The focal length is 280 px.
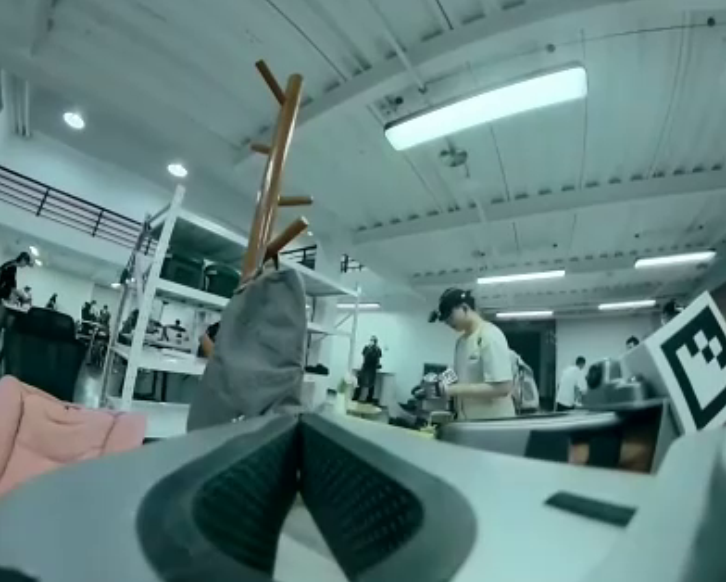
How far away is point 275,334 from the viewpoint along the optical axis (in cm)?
28.2

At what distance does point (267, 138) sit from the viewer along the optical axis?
1.81 m

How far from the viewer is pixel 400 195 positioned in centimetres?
277.1

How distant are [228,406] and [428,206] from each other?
301.0cm

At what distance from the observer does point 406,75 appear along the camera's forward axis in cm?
129.4

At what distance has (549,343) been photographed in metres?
5.55

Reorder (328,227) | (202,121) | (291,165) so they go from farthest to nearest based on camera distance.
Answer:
1. (328,227)
2. (291,165)
3. (202,121)

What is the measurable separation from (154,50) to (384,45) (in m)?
1.40

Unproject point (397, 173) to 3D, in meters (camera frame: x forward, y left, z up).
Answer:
(2.435, -0.335, 1.048)

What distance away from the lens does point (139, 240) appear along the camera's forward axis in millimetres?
1386

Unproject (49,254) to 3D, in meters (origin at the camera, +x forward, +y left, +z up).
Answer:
(3.630, 6.743, 0.790)

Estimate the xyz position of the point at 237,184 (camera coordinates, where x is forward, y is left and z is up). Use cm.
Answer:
(233.7, 114.7, 102.6)

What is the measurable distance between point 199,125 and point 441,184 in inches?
86.43

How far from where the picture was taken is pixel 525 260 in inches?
160.59

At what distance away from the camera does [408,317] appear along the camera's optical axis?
5.63 m

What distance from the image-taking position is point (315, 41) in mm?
1225

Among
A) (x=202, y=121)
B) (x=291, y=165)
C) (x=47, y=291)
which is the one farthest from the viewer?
(x=47, y=291)

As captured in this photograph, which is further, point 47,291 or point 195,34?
point 47,291

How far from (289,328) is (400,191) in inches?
105.44

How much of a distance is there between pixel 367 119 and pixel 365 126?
0.07 meters

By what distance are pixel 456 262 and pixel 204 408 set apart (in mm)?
4401

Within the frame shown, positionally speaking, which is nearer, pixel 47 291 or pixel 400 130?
pixel 400 130

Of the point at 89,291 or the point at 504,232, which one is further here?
the point at 89,291
